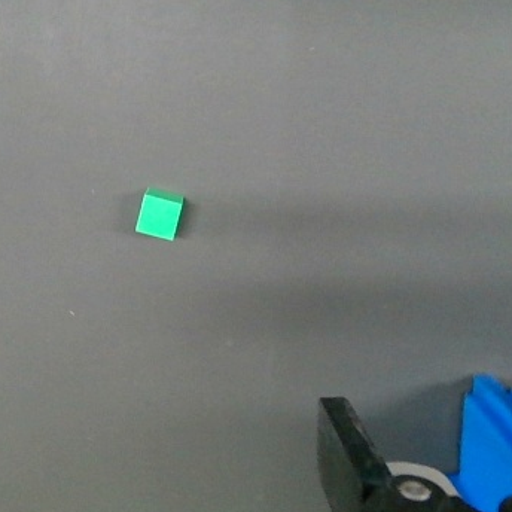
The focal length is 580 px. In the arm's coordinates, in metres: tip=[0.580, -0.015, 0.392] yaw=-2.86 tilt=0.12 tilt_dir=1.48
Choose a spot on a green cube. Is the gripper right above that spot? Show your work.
Green cube: at (161, 209)
Where the gripper would land: (195, 202)
Offset right in the image ≈ -0.031 m
Offset up in the image ≈ -0.003 m
Image right, in the arm's axes = (cos(yaw), sin(yaw)) = (cos(-2.86), sin(-2.86)) = (-0.961, -0.278)
Image up, in the arm's axes = (-sin(yaw), cos(yaw)) = (0.278, -0.961)
Move = offset right × image right + offset up × image up = -0.031 × (-0.961, -0.278) + (-0.003) × (0.278, -0.961) = (0.029, 0.012) m
Target = tip + move = (0.580, -0.015) + (0.029, 0.012) = (0.609, -0.003) m
Distance to move = √(0.029² + 0.012²) = 0.031 m
Lined up (within 0.02 m)? 0.031 ≥ 0.02, so no
